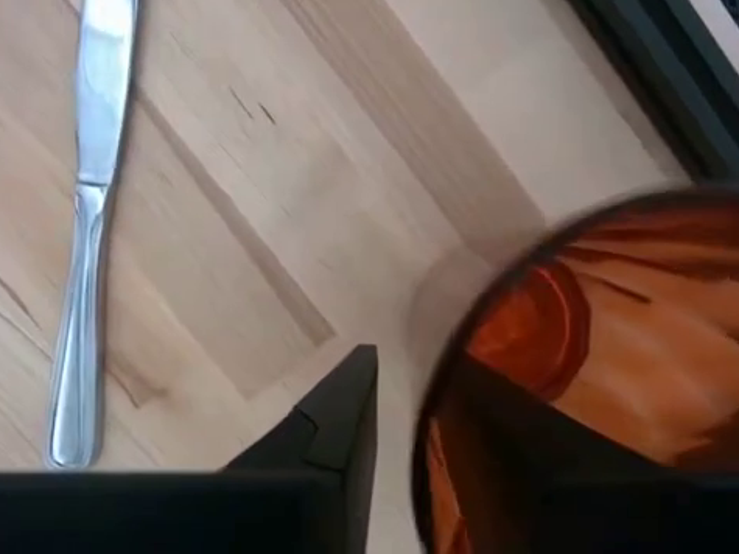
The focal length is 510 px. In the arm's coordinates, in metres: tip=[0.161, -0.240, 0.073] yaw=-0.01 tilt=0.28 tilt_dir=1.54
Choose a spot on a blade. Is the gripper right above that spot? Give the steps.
Blade: at (101, 49)
Going straight down, the gripper lands at: (383, 309)
Offset right in the image ≈ -0.100 m
Offset up in the image ≈ 0.094 m
Image right, in the arm's axes = (cos(yaw), sin(yaw)) = (cos(-0.01), sin(-0.01)) = (1.000, -0.010)
Image up, in the arm's axes = (-sin(yaw), cos(yaw)) = (0.010, 1.000)
Move = offset right · image right + offset up · image up = -0.100 · (1.000, -0.010) + 0.094 · (0.010, 1.000) = (-0.099, 0.095) m
New position = tip + move = (0.161, -0.240) + (-0.099, 0.095) = (0.062, -0.145) m
Length of the move = √((-0.099)² + 0.095²) = 0.137 m
Lined up (within 0.02 m)? 0.137 ≥ 0.02, so no
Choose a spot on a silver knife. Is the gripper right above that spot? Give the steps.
Silver knife: at (95, 175)
Going straight down, the gripper lands at: (383, 309)
Offset right in the image ≈ -0.105 m
Offset up in the image ≈ 0.050 m
Image right, in the arm's axes = (cos(yaw), sin(yaw)) = (cos(-0.01), sin(-0.01)) = (1.000, -0.010)
Image up, in the arm's axes = (-sin(yaw), cos(yaw)) = (0.010, 1.000)
Move = offset right · image right + offset up · image up = -0.105 · (1.000, -0.010) + 0.050 · (0.010, 1.000) = (-0.104, 0.051) m
New position = tip + move = (0.161, -0.240) + (-0.104, 0.051) = (0.057, -0.189) m
Length of the move = √((-0.104)² + 0.051²) = 0.116 m
Lined up (within 0.02 m)? 0.116 ≥ 0.02, so no
